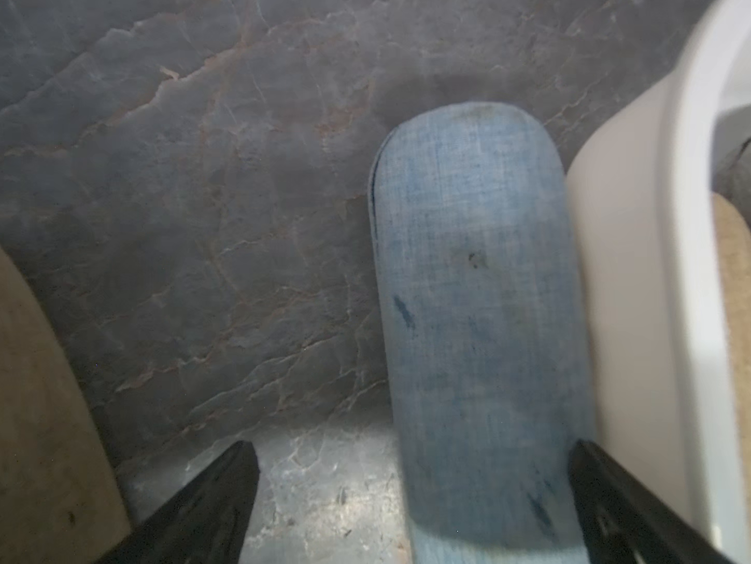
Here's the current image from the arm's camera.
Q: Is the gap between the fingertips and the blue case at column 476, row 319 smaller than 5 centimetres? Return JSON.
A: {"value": true}
